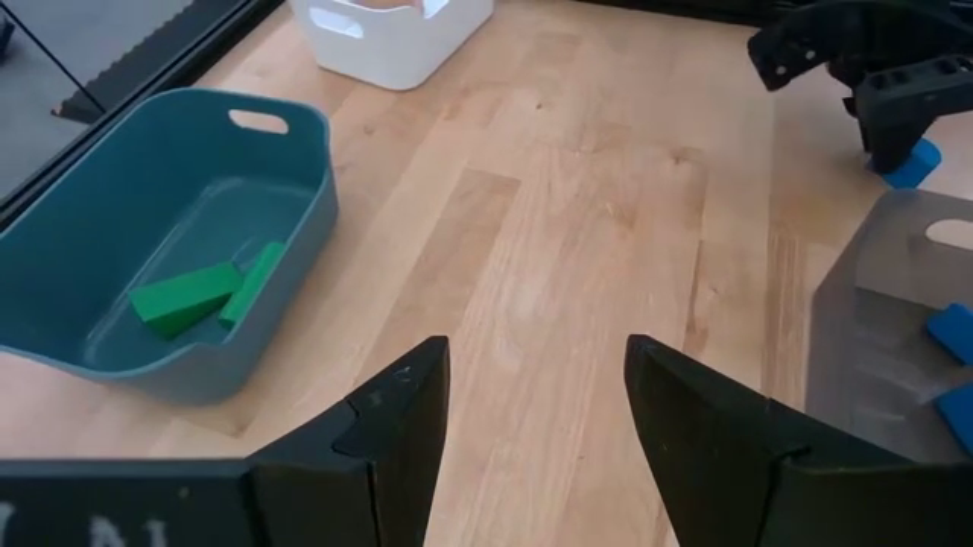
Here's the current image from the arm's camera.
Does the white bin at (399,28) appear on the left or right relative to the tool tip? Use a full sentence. Relative to the end effector, the white bin at (399,28) falls on the left.
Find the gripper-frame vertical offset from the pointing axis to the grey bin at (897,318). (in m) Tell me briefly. Move the gripper 0.075 meters down.
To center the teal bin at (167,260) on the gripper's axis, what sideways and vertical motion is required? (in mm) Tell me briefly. Shift 244 millimeters to the left and 53 millimeters down.
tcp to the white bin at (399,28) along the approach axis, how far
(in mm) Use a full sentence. The white bin at (399,28) lies ahead of the gripper tips, along the gripper axis, by 353 millimeters.
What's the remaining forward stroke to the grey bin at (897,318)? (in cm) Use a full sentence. Along the gripper's pointing direction, the grey bin at (897,318) lies ahead of the fingertips by 18.8 centimeters.
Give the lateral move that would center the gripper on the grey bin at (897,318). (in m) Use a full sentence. I need to move sideways to line up with the grey bin at (897,318), and the move is 0.249 meters to the right.
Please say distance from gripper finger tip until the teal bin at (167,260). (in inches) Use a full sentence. The gap between the jaw tips and the teal bin at (167,260) is about 13.6 inches.
